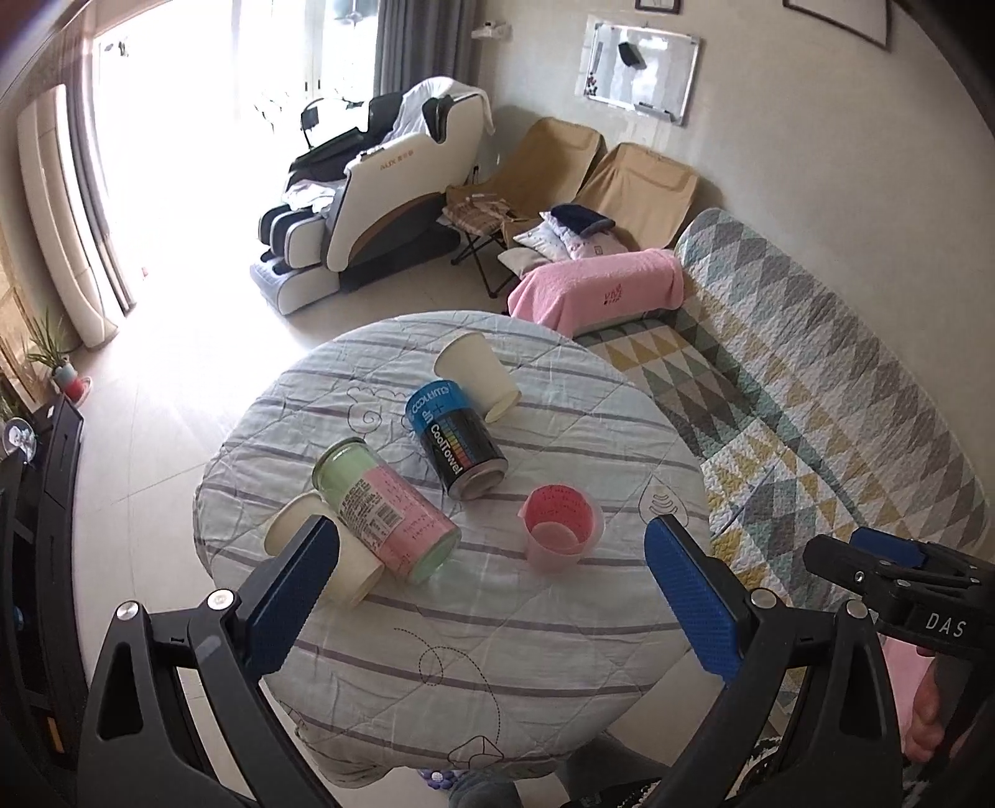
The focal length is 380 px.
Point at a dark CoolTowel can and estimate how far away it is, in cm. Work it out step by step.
Pixel: (457, 442)
Edge pixels: (422, 387), (485, 491)
Apparent span = √((485 − 422)² + (491 − 387)²) = 122 px
Actual span ≈ 12.3 cm
Depth = focal length × actual span ÷ apparent span = 380 × 12.3 ÷ 122 = 38.3 cm
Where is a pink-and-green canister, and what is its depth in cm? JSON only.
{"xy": [385, 510], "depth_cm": 29.5}
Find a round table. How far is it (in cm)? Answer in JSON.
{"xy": [559, 653], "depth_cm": 28.3}
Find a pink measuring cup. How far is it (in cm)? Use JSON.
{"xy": [559, 526], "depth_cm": 36.7}
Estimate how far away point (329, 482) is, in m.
0.31
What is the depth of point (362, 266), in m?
1.78
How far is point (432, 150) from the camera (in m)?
1.55
